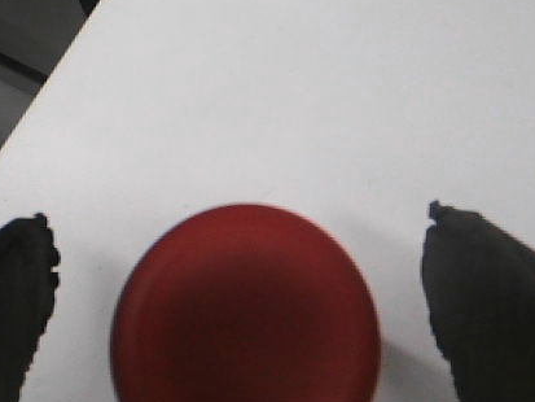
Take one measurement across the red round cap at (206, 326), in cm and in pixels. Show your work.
Physical size ≈ 3.9 cm
Edges: (113, 326), (378, 326)
Size in pixels = 378 - 113 = 265 px
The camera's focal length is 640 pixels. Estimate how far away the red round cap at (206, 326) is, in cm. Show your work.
Distance = focal length * physical size / size in pixels = 640 * 3.9 / 265 = 9.4 cm
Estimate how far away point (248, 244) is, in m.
0.096
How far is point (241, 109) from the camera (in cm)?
18.5
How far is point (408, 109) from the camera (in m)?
0.184
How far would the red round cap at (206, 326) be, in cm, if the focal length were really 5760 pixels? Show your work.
Distance = focal length * physical size / size in pixels = 5760 * 3.9 / 265 = 84.8 cm
